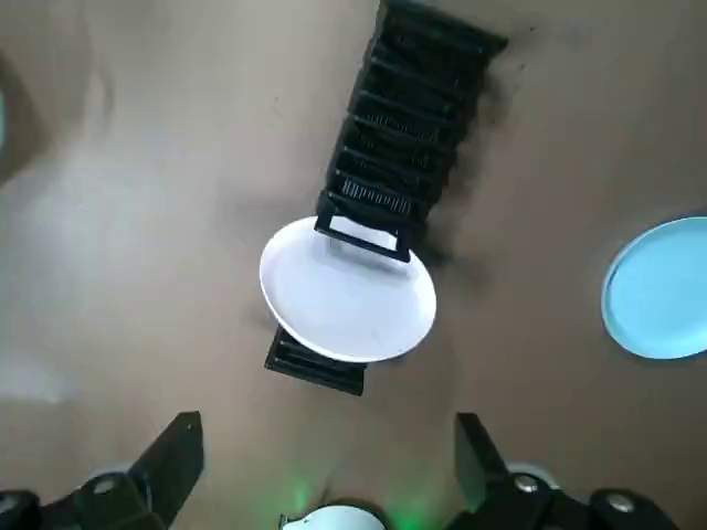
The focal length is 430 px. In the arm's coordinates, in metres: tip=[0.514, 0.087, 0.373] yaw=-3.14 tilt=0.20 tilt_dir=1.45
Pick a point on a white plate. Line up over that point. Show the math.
White plate: pixel (347, 293)
Where the gripper would land: (354, 222)
Error right in the image ~ -0.008 m
Error up in the image ~ -0.067 m
Image right, in the arm's axes = (cos(yaw), sin(yaw)) = (cos(-3.14), sin(-3.14)) = (-1.000, -0.002)
Image up, in the arm's axes = (-sin(yaw), cos(yaw)) = (0.002, -1.000)
Move = error right * image right + error up * image up = -0.008 * (-1.000, -0.002) + (-0.067) * (0.002, -1.000) = (0.008, 0.067) m
New position = tip + move = (0.514, 0.087) + (0.008, 0.067) = (0.522, 0.154) m
Length of the move = sqrt(0.008**2 + 0.067**2) = 0.067 m
Lined up to begin with (within 0.02 m)? 0.067 >= 0.02, so no
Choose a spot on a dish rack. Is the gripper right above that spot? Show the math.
Dish rack: pixel (403, 120)
Where the gripper would land: (354, 222)
Error right in the image ~ 0.051 m
Error up in the image ~ 0.106 m
Image right, in the arm's axes = (cos(yaw), sin(yaw)) = (cos(-3.14), sin(-3.14)) = (-1.000, -0.002)
Image up, in the arm's axes = (-sin(yaw), cos(yaw)) = (0.002, -1.000)
Move = error right * image right + error up * image up = 0.051 * (-1.000, -0.002) + 0.106 * (0.002, -1.000) = (-0.051, -0.106) m
New position = tip + move = (0.514, 0.087) + (-0.051, -0.106) = (0.463, -0.019) m
Length of the move = sqrt((-0.051)**2 + (-0.106)**2) = 0.118 m
Lined up (within 0.02 m)? 0.118 >= 0.02, so no
